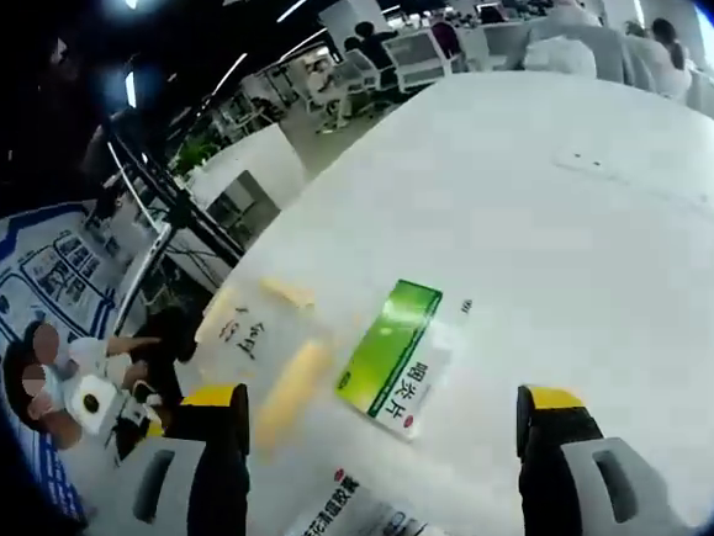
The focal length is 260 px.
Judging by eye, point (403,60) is one thousand six hundred seventy-four millimetres from the camera.
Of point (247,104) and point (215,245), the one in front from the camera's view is point (215,245).
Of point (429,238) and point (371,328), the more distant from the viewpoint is point (429,238).
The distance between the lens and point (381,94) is two thousand four hundred eighty-nine millimetres.
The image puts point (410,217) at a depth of three hundred nineteen millimetres.
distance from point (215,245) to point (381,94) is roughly two thousand seven hundred three millimetres
